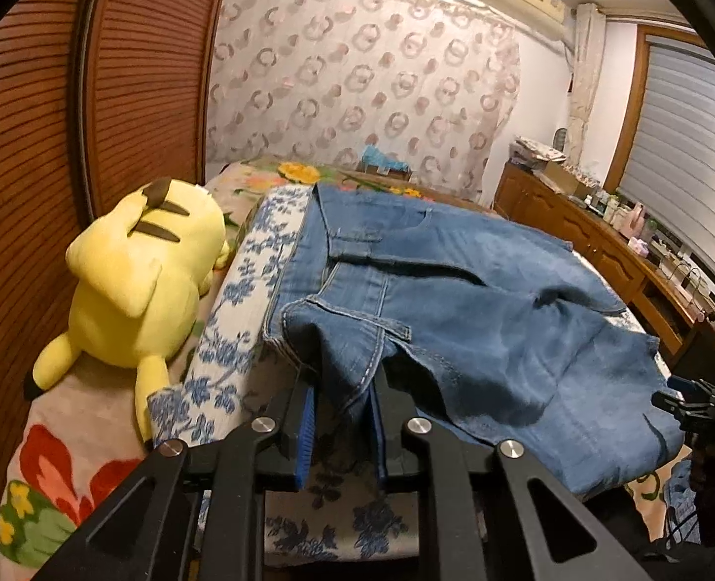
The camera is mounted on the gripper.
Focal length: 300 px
Could you estimate how far the jeans near x=473, y=308 is from the camera?
Answer: Approximately 22.9 cm.
Could you estimate how far pixel x=254, y=180 is from the camera?
Answer: Approximately 108.4 cm.
Could you estimate how far pixel x=526, y=343 is from the camera?
Answer: Approximately 22.7 cm.
Could you estimate how far pixel x=574, y=144 is from the camera?
Answer: Approximately 160.9 cm.
Could you estimate how far pixel x=486, y=318 is from the camera?
Answer: Approximately 22.5 cm.
Could you estimate how far pixel x=275, y=284 is from the camera?
Answer: Approximately 25.7 cm.
